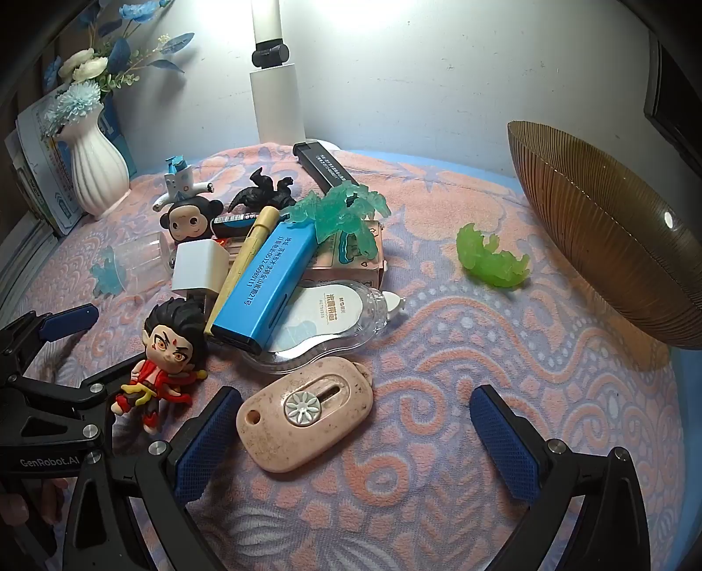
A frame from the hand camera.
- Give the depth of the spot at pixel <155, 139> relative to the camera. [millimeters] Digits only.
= 317
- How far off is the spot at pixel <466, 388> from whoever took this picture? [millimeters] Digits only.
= 109
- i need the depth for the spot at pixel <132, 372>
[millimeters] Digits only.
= 93
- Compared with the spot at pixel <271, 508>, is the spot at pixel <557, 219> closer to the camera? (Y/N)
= N
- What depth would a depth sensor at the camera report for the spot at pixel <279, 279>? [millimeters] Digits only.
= 113
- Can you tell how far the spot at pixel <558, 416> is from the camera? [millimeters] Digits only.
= 95
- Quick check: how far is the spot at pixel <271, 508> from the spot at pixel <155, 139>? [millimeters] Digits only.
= 561
